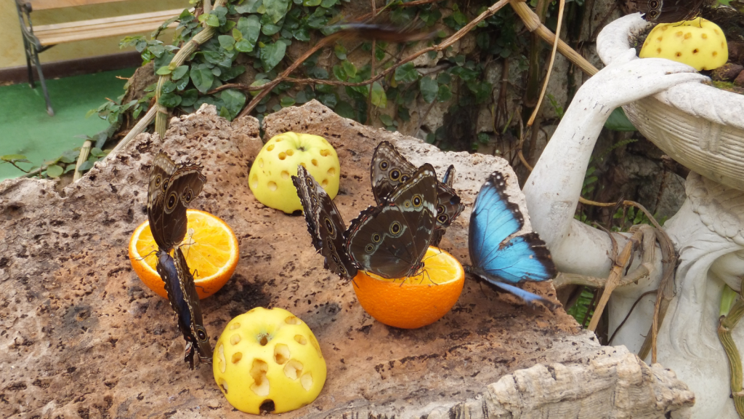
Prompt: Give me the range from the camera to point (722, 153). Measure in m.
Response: 0.549 m

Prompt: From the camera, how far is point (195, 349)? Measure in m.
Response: 0.508 m

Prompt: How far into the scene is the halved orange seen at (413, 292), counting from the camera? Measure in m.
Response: 0.506 m

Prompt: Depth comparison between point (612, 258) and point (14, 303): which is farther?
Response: point (612, 258)

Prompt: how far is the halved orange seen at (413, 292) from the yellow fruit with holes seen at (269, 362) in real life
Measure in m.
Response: 0.108 m

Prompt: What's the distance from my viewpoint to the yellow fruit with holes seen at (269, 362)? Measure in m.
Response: 0.484 m

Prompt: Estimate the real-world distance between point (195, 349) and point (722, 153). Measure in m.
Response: 0.409 m

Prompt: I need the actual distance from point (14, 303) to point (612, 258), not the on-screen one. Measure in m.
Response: 0.515 m

